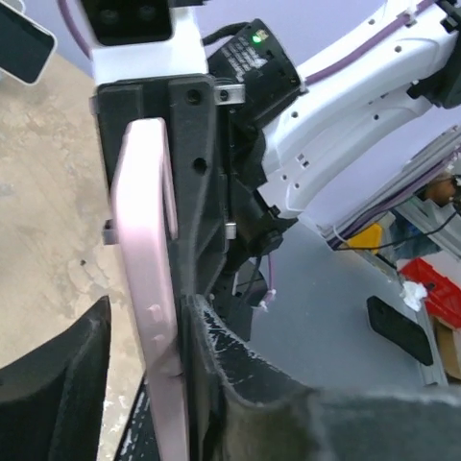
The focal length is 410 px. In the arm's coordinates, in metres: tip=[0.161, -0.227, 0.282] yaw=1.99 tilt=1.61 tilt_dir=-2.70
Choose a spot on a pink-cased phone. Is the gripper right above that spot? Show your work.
Pink-cased phone: pixel (144, 216)
Spot straight below the gripper: below the picture
Offset right in the picture ≈ -0.028 m
Offset up in the picture ≈ -0.015 m (as if seen from straight overhead; perspective puts the point's pixel above the landing spot)
Picture right, in the arm's axes = (cos(yaw), sin(yaw)) = (cos(1.99), sin(1.99)) = (-0.407, 0.913)
Picture up, in the arm's axes = (-sin(yaw), cos(yaw)) = (-0.913, -0.407)
Move = offset right · picture right + offset up · picture up = -0.028 · (-0.407, 0.913) + (-0.015) · (-0.913, -0.407) = (0.025, -0.019) m
Target = tip + move = (0.161, -0.227) + (0.025, -0.019) = (0.186, -0.246) m
Distance to move = √(0.025² + (-0.019)²) = 0.031 m
Lined up (within 0.02 m)? 0.031 ≥ 0.02, so no
